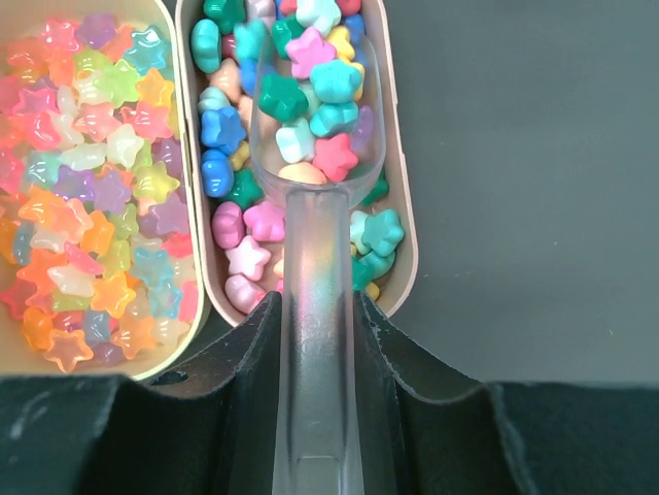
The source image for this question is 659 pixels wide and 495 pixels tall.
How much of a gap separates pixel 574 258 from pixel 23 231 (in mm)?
306

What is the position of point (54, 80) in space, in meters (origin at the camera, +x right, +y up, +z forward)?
(-0.140, 0.086, 0.202)

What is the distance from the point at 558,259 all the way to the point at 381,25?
174 millimetres

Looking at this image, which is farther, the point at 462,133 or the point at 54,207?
the point at 462,133

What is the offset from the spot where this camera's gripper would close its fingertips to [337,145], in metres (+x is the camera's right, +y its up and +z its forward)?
(0.008, 0.072, 0.049)

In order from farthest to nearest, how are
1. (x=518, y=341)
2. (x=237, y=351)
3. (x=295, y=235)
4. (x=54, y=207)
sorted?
1. (x=518, y=341)
2. (x=54, y=207)
3. (x=295, y=235)
4. (x=237, y=351)

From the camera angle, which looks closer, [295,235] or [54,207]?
[295,235]

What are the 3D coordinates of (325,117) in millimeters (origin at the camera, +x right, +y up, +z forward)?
(-2, 64, 193)

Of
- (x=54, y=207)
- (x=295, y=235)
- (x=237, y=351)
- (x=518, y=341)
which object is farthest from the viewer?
(x=518, y=341)

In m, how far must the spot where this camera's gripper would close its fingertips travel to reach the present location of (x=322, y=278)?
0.018

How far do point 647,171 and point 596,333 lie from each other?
0.370 feet

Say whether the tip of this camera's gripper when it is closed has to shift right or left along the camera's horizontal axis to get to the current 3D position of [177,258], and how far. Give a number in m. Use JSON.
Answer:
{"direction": "left", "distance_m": 0.073}

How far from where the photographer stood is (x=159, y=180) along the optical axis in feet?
0.656

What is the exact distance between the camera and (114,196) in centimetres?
19.3

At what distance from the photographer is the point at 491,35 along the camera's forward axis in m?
0.255

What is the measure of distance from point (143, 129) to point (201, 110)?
0.031 meters

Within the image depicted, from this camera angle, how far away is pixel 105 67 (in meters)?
0.206

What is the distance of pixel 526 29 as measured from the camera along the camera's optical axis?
258mm

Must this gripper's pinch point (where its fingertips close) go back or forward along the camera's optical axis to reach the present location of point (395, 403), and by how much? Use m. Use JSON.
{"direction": "back", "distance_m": 0.115}

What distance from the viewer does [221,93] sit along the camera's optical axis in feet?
0.682

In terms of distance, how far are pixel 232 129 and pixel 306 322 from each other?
0.123 meters

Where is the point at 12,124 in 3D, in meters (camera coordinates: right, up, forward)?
(-0.153, 0.061, 0.192)

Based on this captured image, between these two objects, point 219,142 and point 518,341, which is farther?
point 518,341

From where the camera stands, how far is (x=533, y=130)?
0.255 meters

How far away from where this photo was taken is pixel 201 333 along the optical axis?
0.710 feet

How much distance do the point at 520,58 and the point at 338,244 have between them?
20.8 cm

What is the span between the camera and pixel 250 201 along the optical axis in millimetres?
210
